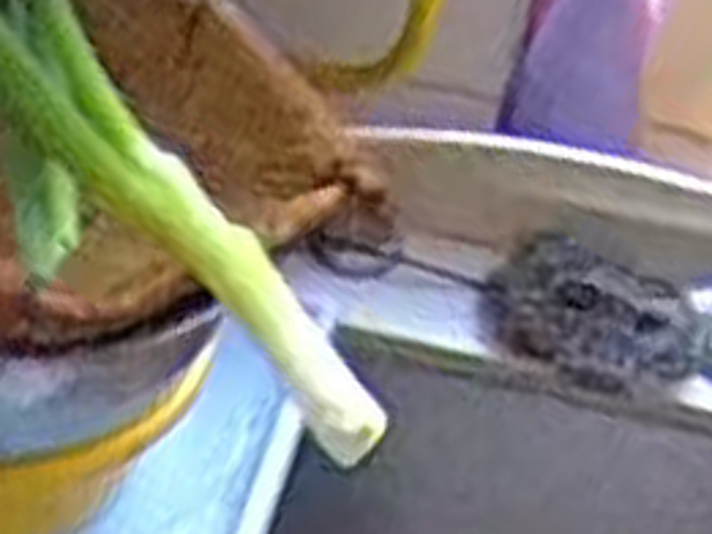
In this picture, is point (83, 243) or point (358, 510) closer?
point (83, 243)

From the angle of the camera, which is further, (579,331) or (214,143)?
(579,331)

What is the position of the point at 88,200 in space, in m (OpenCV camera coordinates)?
(-0.105, -0.026, 0.785)

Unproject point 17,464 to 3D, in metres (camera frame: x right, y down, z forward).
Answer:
(-0.131, 0.077, 0.774)

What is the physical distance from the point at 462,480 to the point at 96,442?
30.1 centimetres

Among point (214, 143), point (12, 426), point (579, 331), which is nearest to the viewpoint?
point (12, 426)

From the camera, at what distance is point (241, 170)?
84.8 cm

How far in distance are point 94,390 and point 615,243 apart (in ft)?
1.23

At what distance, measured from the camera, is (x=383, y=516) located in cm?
105.7

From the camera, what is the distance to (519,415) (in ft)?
3.31

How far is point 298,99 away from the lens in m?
0.85

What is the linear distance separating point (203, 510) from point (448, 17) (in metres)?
0.27

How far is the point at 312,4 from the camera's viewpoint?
38.83 inches

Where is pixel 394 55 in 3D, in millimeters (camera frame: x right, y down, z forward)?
(19, -103, 984)

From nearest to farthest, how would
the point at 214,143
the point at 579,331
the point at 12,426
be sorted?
the point at 12,426, the point at 214,143, the point at 579,331

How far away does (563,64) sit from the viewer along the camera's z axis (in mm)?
1047

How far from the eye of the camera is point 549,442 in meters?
1.01

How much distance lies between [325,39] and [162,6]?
0.14 metres

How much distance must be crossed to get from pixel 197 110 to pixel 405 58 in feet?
0.49

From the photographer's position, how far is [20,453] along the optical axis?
771mm

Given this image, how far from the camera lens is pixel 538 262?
0.99 meters

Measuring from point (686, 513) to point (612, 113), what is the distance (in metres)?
0.21

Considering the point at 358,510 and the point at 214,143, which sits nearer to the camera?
the point at 214,143
